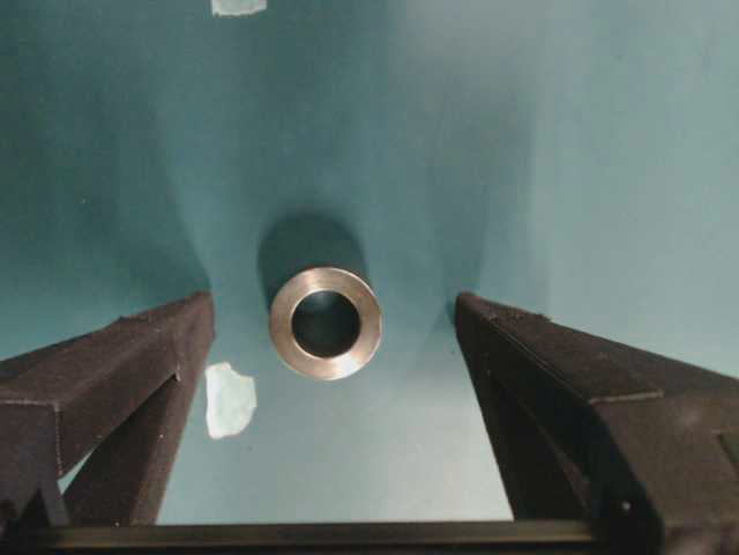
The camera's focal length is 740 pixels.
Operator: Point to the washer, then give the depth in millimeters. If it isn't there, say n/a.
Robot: [326, 323], 160 mm
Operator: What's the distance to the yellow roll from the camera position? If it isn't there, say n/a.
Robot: n/a
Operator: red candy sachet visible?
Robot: no
